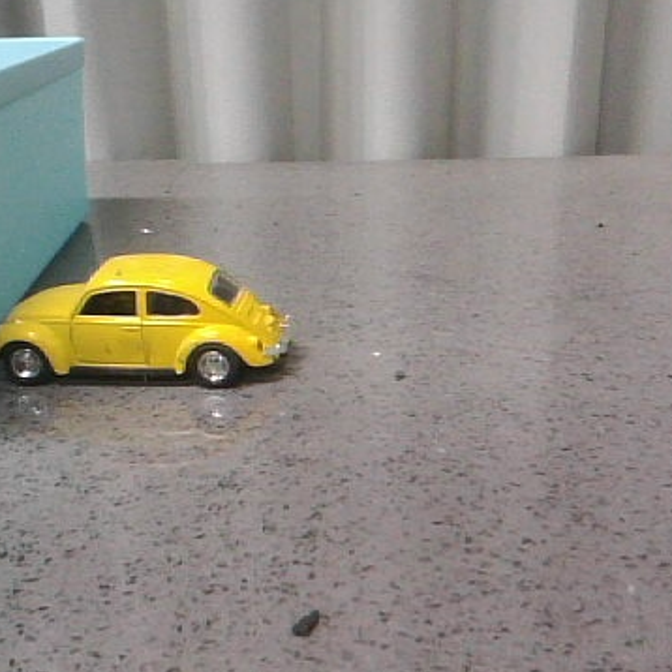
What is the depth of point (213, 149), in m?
0.734
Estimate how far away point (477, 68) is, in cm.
76.6
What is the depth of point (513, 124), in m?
0.732
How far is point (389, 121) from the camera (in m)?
0.711
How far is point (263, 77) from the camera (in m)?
0.718
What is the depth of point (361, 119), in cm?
73.3
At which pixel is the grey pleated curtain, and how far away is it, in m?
(385, 44), 0.690 m
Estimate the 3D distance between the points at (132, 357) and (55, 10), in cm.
47.4
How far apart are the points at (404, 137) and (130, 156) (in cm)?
22.2
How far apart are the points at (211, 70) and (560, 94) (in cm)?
26.7
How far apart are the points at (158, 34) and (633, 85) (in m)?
0.397
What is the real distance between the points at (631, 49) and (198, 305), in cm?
57.7
